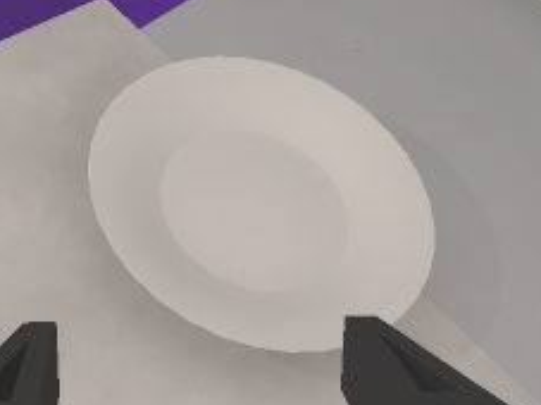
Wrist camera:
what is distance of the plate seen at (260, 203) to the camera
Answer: Roughly 39.3 centimetres
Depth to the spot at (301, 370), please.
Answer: Roughly 35.2 centimetres
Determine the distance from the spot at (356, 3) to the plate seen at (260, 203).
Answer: Roughly 19.0 centimetres
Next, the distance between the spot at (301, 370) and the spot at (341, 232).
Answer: Roughly 7.8 centimetres
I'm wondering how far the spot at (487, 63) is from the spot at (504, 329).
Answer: Roughly 19.3 centimetres
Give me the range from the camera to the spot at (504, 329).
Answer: Roughly 40.4 centimetres
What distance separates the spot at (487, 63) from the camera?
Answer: Roughly 52.5 centimetres
